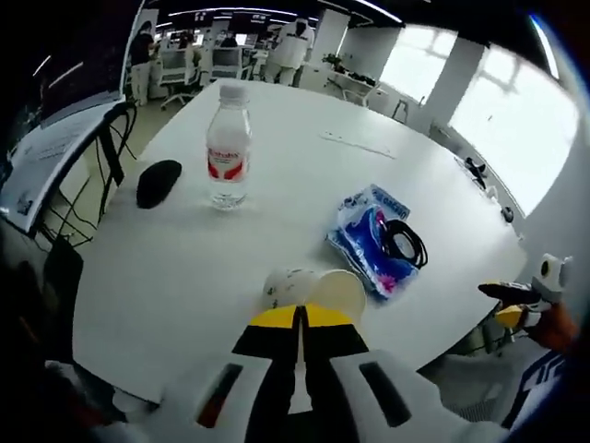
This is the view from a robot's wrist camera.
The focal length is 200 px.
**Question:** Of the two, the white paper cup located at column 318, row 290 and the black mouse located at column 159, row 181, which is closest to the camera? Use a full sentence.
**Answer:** Between the black mouse located at column 159, row 181 and the white paper cup located at column 318, row 290, the nearer to the camera turns out to be the white paper cup.

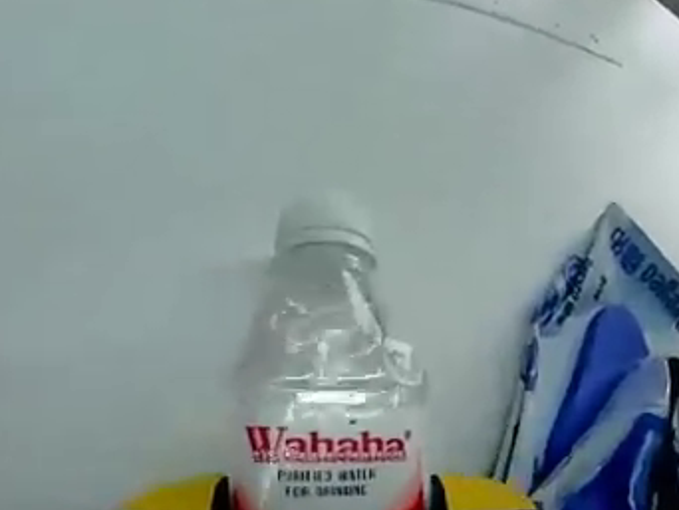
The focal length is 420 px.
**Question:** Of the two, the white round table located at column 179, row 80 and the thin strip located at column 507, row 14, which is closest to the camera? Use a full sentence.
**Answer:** Between the thin strip located at column 507, row 14 and the white round table located at column 179, row 80, the nearer to the camera turns out to be the white round table.

